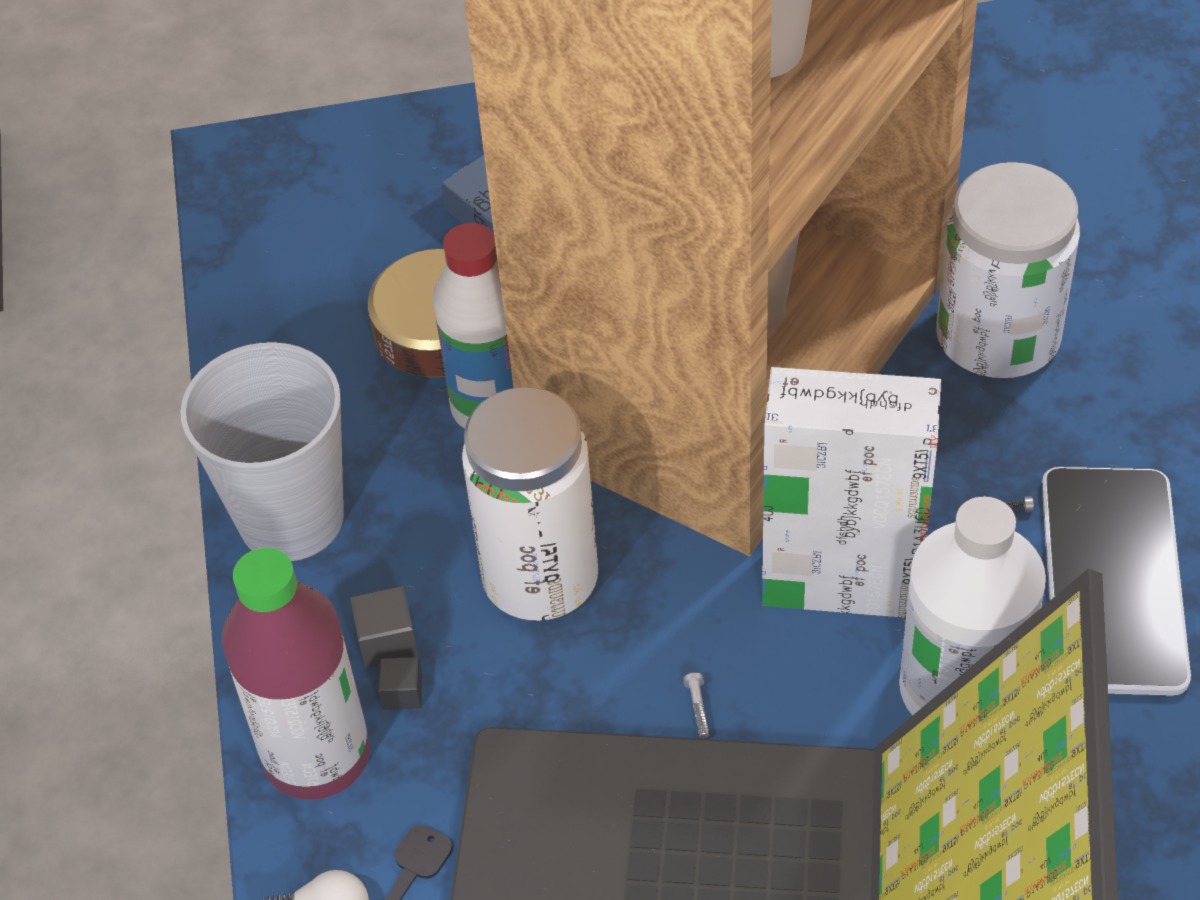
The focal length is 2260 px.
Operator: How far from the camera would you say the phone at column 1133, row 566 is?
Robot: 1.30 m.
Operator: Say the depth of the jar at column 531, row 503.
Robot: 1.21 m.
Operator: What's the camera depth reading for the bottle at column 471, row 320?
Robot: 1.31 m.
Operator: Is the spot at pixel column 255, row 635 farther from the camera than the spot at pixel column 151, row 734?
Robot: Nope.
